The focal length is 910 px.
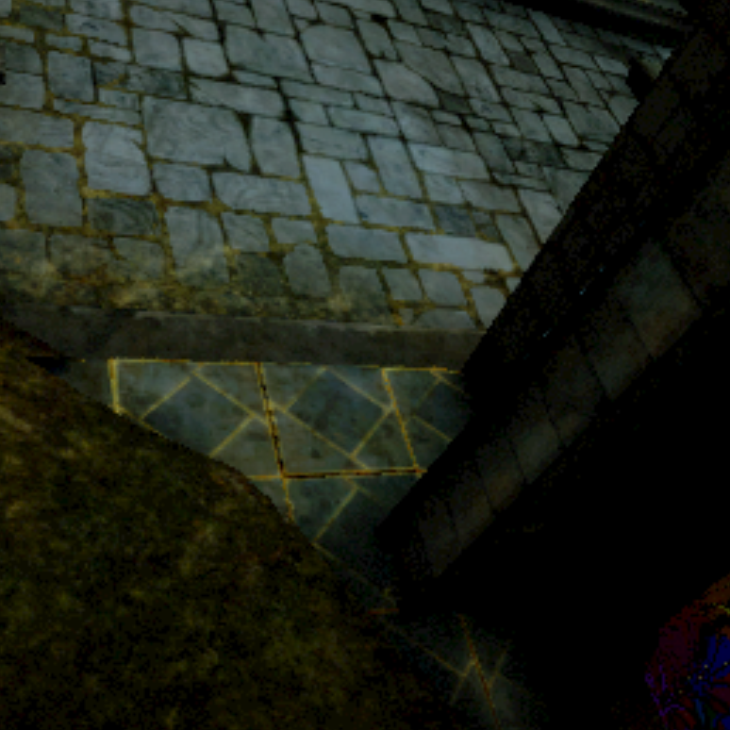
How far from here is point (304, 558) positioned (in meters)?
6.06

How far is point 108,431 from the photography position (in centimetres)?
611

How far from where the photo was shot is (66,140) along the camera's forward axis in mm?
8348

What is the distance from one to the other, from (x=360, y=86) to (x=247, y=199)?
9.58 feet

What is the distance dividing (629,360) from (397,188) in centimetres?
565

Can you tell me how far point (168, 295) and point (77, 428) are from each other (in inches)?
74.2

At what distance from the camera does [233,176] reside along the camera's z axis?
29.0 ft

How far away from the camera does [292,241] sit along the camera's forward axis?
8.55 metres

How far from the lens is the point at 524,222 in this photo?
33.4 ft

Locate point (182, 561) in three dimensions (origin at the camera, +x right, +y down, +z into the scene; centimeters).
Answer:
(-104, 115, 547)

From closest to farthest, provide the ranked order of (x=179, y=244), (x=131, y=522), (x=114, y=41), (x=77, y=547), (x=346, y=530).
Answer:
(x=77, y=547)
(x=131, y=522)
(x=346, y=530)
(x=179, y=244)
(x=114, y=41)

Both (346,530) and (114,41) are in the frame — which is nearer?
(346,530)

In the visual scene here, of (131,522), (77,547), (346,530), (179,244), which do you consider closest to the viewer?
(77,547)

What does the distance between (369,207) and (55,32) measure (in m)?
3.53

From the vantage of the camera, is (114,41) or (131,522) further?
(114,41)

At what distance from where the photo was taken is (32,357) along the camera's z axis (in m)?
6.41

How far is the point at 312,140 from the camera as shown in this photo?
9.72 meters

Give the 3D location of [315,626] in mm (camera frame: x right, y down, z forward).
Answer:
(-283, 1605, 5652)

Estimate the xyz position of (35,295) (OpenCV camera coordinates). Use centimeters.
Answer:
(-244, -53, 711)

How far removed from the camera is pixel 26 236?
24.5ft

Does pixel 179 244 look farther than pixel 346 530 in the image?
Yes

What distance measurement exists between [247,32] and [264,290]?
417 centimetres

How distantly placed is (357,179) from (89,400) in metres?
4.29
